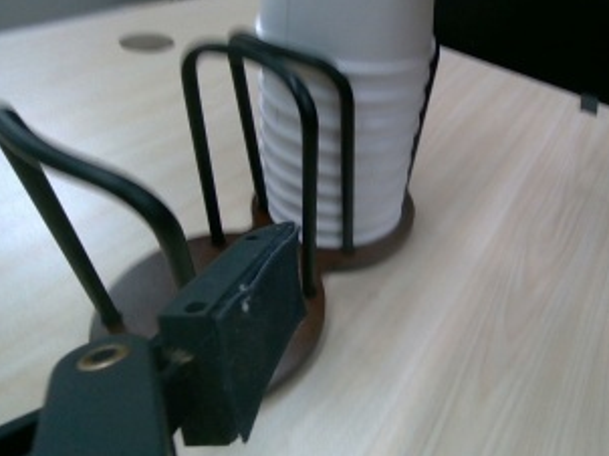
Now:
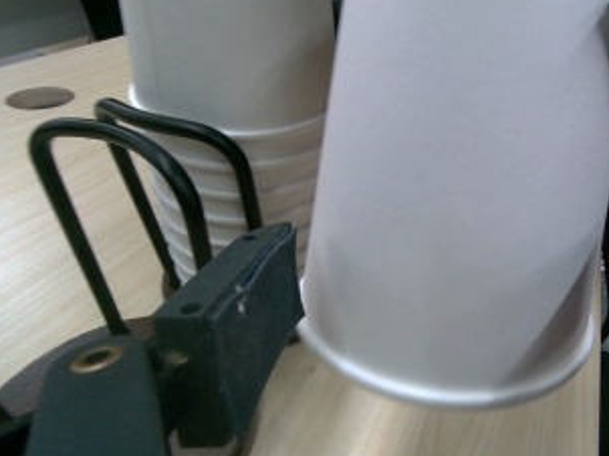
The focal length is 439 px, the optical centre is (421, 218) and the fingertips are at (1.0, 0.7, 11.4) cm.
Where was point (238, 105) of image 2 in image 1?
[354, 40]
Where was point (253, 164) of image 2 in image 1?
[356, 98]
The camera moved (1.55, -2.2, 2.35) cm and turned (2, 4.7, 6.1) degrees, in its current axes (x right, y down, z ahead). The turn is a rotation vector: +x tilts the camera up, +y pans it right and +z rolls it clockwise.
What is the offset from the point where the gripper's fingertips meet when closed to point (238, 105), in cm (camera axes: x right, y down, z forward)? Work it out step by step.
Match in image 1: (354, 40)
Lens distortion: small
Corrected for the turn = (354, 40) rotated by (-2, -4.7, -6.1) degrees = (300, 65)
Disparity in x = 300 - 238 = 62 px
Pixels from centre = 300 - 421 = -121 px
Depth = (focal length × move right - pixels from centre × move ahead) / disparity = (439 × 1.55 - (-121) × 2.35) / 62 = (680.45 - (-284.35)) / 62 = 964.8 / 62 = 15.6 cm
Right of the camera = (x - centre x) × depth / focal length = (238 - 421) × 15.6 / 439 = -6.5 cm
Down from the camera = (y - centre y) × depth / focal length = (105 - 218) × 15.6 / 439 = -4.0 cm
From the fingertips = (right, down, depth) - fingertips = (-6.5, -4.0, 15.6) - (1.0, 0.7, 11.4) = (-7.5, -4.7, 4.2) cm
Would the fingertips close on that exact spot? no
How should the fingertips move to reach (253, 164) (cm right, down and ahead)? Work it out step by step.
Match in image 1: (356, 98)
Lens distortion: small
Corrected for the turn = (356, 98) rotated by (-2, -4.7, -6.1) degrees = (308, 122)
Disparity in x = 308 - 253 = 55 px
Pixels from centre = 308 - 421 = -113 px
Depth = (focal length × move right - pixels from centre × move ahead) / disparity = (439 × 1.55 - (-113) × 2.35) / 55 = (680.45 - (-265.55)) / 55 = 946 / 55 = 17.2 cm
Right of the camera = (x - centre x) × depth / focal length = (253 - 421) × 17.2 / 439 = -6.6 cm
Down from the camera = (y - centre y) × depth / focal length = (164 - 218) × 17.2 / 439 = -2.1 cm
From the fingertips = (right, down, depth) - fingertips = (-6.6, -2.1, 17.2) - (1.0, 0.7, 11.4) = (-7.6, -2.8, 5.8) cm
Would the fingertips close on that exact spot? no
